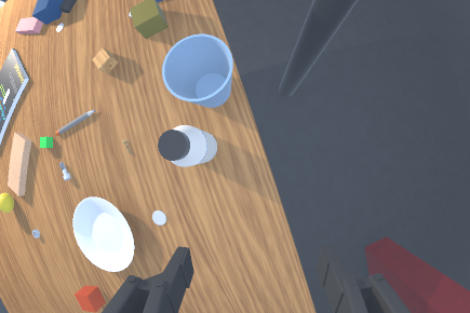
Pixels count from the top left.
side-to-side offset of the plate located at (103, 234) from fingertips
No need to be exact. Left 11 inches
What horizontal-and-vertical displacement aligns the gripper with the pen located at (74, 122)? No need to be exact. Left 13 inches, up 2 inches
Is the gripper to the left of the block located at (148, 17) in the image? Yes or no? No
